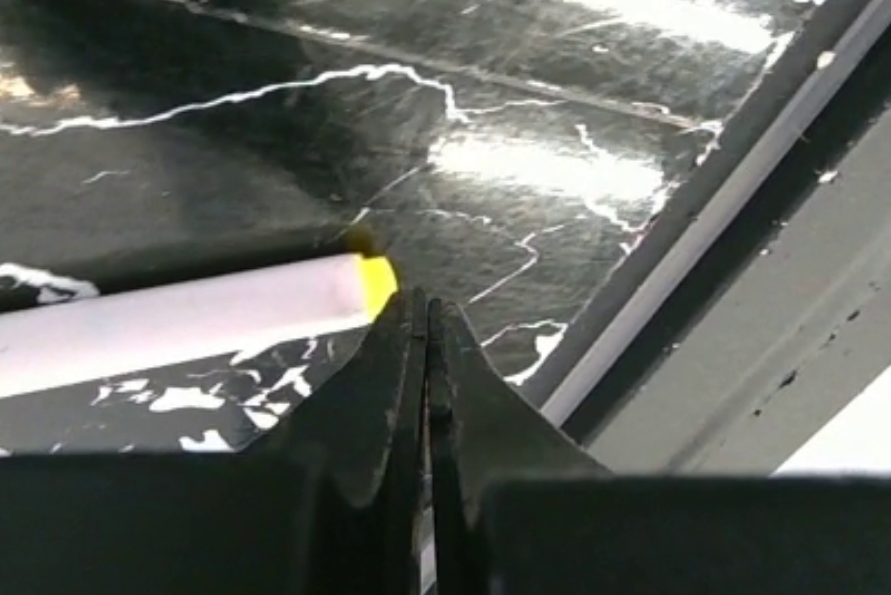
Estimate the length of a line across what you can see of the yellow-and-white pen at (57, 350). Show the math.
Physical span ≈ 1.3 cm
Edge pixels: (50, 307), (64, 384)
Apparent span = sqrt((64 - 50)^2 + (384 - 307)^2) = 78 px
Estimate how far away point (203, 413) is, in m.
0.18
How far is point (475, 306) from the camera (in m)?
0.19
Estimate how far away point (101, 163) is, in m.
0.13
